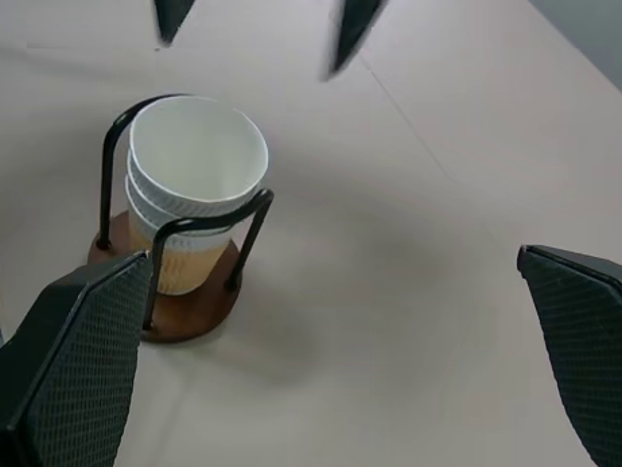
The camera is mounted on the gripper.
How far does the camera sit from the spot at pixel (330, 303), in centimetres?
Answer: 40 centimetres
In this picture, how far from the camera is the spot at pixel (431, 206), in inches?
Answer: 20 inches
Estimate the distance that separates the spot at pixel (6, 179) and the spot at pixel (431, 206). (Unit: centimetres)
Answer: 35 centimetres
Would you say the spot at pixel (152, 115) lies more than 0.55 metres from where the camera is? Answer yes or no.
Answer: no
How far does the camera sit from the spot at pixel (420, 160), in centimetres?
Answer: 53 centimetres
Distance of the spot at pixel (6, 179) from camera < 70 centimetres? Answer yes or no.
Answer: yes
